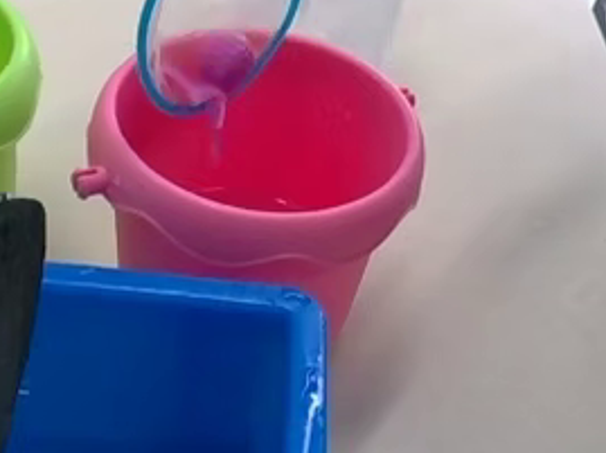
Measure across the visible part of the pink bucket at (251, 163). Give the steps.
Physical size ≈ 10.6 cm
Edge pixels: (93, 112), (406, 213)
Size in pixels = √((406 - 93)² + (213 - 112)²) = 329 px
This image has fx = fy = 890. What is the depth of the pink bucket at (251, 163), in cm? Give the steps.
Depth = focal length · physical size / size in pixels = 890 · 10.6 / 329 = 28.7 cm
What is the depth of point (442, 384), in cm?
34.3
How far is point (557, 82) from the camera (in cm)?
54.6
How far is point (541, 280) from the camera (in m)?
0.40
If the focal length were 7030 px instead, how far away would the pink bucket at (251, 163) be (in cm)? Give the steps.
Depth = focal length · physical size / size in pixels = 7030 · 10.6 / 329 = 226.5 cm
